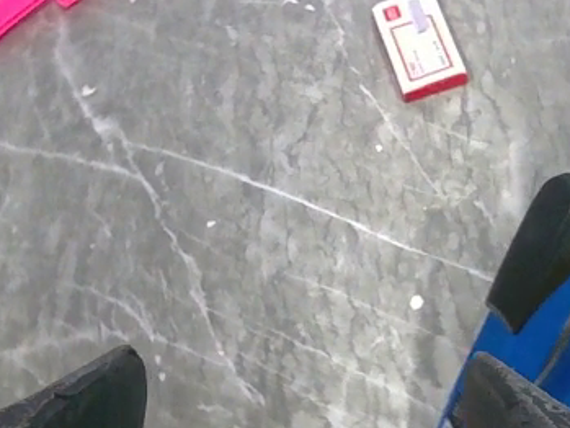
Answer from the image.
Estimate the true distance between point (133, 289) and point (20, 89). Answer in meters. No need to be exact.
Roughly 0.18 m in a straight line.
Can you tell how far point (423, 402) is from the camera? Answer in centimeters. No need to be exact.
Maybe 35 cm.
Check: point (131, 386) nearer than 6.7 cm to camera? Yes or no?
No
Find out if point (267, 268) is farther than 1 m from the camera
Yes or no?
No
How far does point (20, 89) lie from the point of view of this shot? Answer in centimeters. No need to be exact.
Close to 50 cm.
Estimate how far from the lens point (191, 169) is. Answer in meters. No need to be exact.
The depth is 0.44 m.
